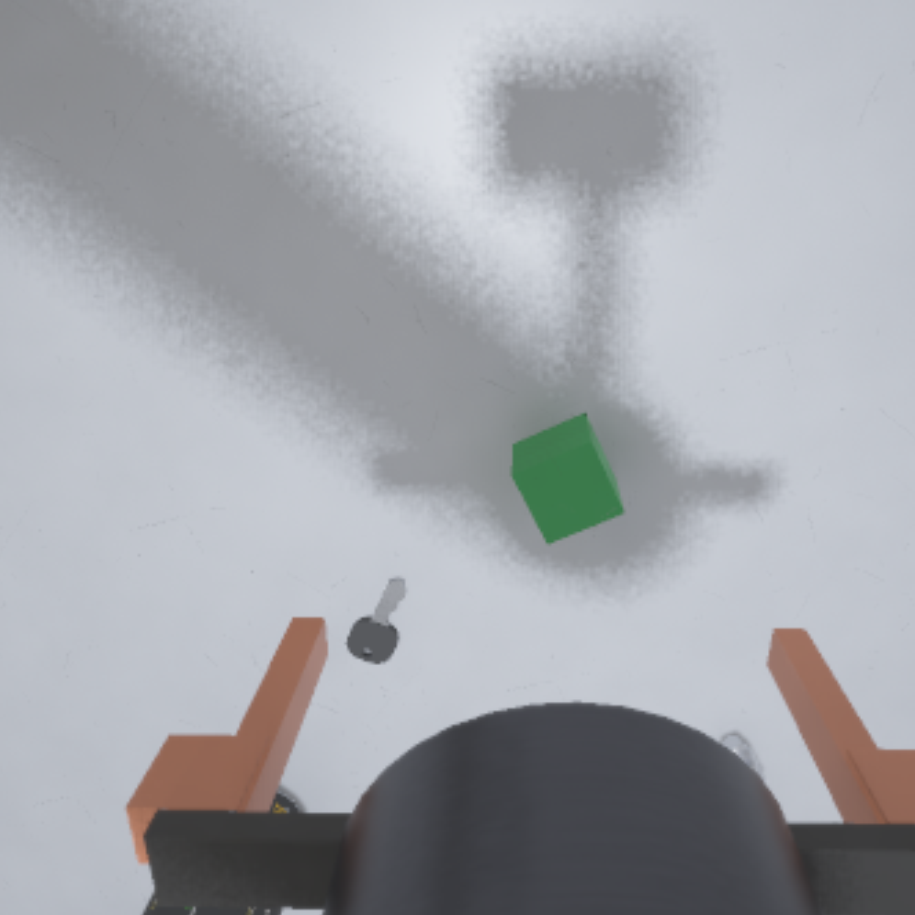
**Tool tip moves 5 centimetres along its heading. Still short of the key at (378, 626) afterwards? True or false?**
True.

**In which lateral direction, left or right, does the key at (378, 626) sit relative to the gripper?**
Left.

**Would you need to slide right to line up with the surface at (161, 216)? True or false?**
False.

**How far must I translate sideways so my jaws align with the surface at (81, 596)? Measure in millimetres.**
Left: 189 millimetres.

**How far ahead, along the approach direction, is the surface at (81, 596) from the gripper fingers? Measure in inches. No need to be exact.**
Around 5 inches.

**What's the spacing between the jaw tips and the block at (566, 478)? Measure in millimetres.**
Around 94 millimetres.

